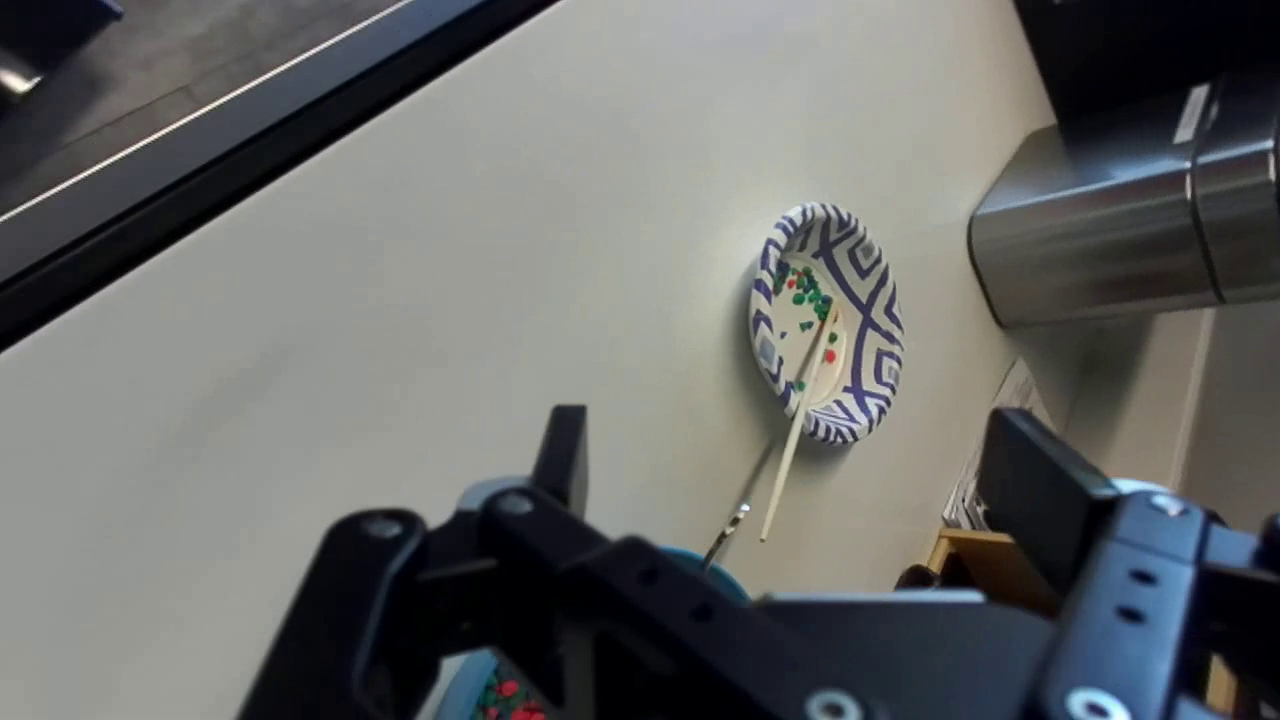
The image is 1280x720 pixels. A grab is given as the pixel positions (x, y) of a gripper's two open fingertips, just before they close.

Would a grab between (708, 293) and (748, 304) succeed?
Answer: Yes

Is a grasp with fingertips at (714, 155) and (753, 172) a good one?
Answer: No

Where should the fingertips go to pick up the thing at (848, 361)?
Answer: [[803, 348], [818, 458]]

